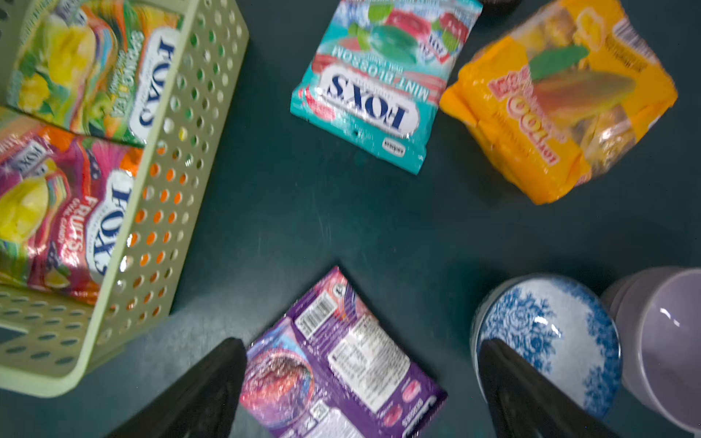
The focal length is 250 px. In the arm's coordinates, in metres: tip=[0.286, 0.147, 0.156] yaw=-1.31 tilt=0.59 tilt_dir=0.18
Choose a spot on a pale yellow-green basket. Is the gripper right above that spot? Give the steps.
Pale yellow-green basket: at (76, 335)
Where the gripper would land: (351, 290)
Gap right in the image ≈ -0.198 m
Gap up in the image ≈ -0.023 m
Image right, in the arm's axes = (cos(yaw), sin(yaw)) = (cos(-1.31), sin(-1.31)) = (0.258, -0.966)
Image up, in the arm's axes = (-sin(yaw), cos(yaw)) = (0.966, 0.258)
Move = gap right × image right + gap up × image up = -0.198 × (0.258, -0.966) + (-0.023) × (0.966, 0.258) = (-0.073, 0.185) m
New position = tip + move = (0.286, 0.147) + (-0.073, 0.185) = (0.213, 0.332) m
Length of the move = √((-0.073)² + 0.185²) = 0.199 m
Lined up (within 0.02 m)? 0.199 ≥ 0.02, so no
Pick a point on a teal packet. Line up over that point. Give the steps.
Teal packet: at (368, 92)
Where the gripper would land: (351, 290)
Gap right in the image ≈ 0.013 m
Gap up in the image ≈ 0.173 m
Image right, in the arm's axes = (cos(yaw), sin(yaw)) = (cos(-1.31), sin(-1.31)) = (0.258, -0.966)
Image up, in the arm's axes = (-sin(yaw), cos(yaw)) = (0.966, 0.258)
Move = gap right × image right + gap up × image up = 0.013 × (0.258, -0.966) + 0.173 × (0.966, 0.258) = (0.170, 0.032) m
New position = tip + move = (0.286, 0.147) + (0.170, 0.032) = (0.456, 0.179) m
Length of the move = √(0.170² + 0.032²) = 0.173 m
Lined up before moving (within 0.02 m)? 0.173 ≥ 0.02, so no
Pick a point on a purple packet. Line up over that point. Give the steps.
Purple packet: at (332, 382)
Where the gripper would land: (351, 290)
Gap right in the image ≈ -0.015 m
Gap up in the image ≈ -0.069 m
Image right, in the arm's axes = (cos(yaw), sin(yaw)) = (cos(-1.31), sin(-1.31)) = (0.258, -0.966)
Image up, in the arm's axes = (-sin(yaw), cos(yaw)) = (0.966, 0.258)
Move = gap right × image right + gap up × image up = -0.015 × (0.258, -0.966) + (-0.069) × (0.966, 0.258) = (-0.071, -0.003) m
New position = tip + move = (0.286, 0.147) + (-0.071, -0.003) = (0.215, 0.144) m
Length of the move = √((-0.071)² + (-0.003)²) = 0.071 m
Lined up before moving (within 0.02 m)? 0.071 ≥ 0.02, so no
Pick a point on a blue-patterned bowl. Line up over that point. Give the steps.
Blue-patterned bowl: at (541, 312)
Where the gripper would land: (351, 290)
Gap right in the image ≈ 0.172 m
Gap up in the image ≈ -0.016 m
Image right, in the arm's axes = (cos(yaw), sin(yaw)) = (cos(-1.31), sin(-1.31)) = (0.258, -0.966)
Image up, in the arm's axes = (-sin(yaw), cos(yaw)) = (0.966, 0.258)
Move = gap right × image right + gap up × image up = 0.172 × (0.258, -0.966) + (-0.016) × (0.966, 0.258) = (0.029, -0.170) m
New position = tip + move = (0.286, 0.147) + (0.029, -0.170) = (0.315, -0.023) m
Length of the move = √(0.029² + (-0.170)²) = 0.172 m
Lined up before moving (within 0.02 m)? 0.172 ≥ 0.02, so no
